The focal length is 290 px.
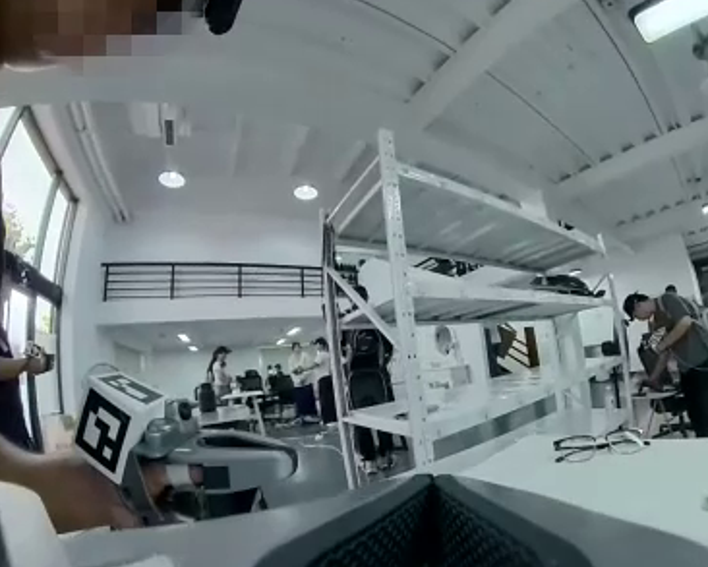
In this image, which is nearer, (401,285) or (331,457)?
(401,285)

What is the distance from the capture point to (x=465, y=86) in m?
1.496

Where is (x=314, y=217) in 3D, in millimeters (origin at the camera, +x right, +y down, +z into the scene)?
(-1040, -1688, 7803)

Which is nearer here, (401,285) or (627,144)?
(401,285)

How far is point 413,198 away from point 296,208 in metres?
6.739

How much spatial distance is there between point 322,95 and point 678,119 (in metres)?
2.873

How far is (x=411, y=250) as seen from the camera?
167.2cm

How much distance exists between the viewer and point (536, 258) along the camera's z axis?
188.5 centimetres

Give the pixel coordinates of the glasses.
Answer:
(614, 442)

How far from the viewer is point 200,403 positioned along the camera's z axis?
2.079 metres

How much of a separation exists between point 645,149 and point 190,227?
25.876ft

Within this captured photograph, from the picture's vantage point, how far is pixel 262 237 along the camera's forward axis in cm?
719.2

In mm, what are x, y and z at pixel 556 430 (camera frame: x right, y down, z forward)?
(1258, 934, 1399)

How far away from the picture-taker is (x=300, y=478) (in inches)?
97.00

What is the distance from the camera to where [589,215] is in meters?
3.076

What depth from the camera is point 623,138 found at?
184.4cm

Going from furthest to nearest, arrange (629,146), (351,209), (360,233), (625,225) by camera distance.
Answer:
(625,225) > (629,146) > (360,233) > (351,209)

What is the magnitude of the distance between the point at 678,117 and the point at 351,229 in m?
2.897
